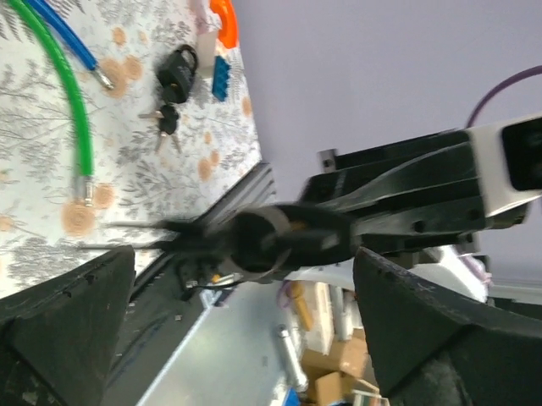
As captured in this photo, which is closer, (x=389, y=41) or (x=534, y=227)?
(x=389, y=41)

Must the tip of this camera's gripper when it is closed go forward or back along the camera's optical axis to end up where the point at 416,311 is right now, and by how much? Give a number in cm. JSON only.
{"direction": "back", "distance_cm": 5.5}

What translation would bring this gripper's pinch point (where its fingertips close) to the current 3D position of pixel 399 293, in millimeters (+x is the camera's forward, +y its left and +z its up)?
(-46, -48, -5)

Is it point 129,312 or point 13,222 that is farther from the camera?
point 129,312

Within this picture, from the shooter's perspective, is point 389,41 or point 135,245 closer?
point 135,245

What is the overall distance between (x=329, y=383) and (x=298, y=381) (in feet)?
7.875

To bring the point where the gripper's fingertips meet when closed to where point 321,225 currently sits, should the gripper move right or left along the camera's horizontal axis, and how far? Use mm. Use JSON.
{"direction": "right", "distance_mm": 38}

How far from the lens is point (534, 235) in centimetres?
74.6

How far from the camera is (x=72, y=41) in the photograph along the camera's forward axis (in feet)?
1.173

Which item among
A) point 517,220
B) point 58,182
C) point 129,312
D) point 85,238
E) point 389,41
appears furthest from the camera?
point 389,41

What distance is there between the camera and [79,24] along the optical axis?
1.243 ft

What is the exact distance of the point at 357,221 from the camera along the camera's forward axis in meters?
0.203

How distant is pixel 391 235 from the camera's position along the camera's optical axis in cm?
24.0

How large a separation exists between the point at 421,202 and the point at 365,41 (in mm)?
560

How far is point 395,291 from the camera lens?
10.5cm

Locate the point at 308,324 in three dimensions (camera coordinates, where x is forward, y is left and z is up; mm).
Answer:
(1043, -106, -347)

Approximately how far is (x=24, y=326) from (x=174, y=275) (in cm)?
46.4

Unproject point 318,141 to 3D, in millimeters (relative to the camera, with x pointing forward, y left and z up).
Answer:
(803, -101, 133)

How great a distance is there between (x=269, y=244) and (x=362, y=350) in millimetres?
3476

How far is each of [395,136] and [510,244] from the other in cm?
32.3

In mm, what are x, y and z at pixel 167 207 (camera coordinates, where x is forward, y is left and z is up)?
(514, 150, -7)

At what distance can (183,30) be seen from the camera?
21.86 inches

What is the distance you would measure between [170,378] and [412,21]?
27.83 inches

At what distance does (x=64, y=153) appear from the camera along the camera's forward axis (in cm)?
36.2

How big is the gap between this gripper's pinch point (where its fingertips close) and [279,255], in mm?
38

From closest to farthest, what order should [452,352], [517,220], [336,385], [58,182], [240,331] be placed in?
[452,352] → [517,220] → [58,182] → [240,331] → [336,385]

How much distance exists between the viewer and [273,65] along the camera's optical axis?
75.8 cm
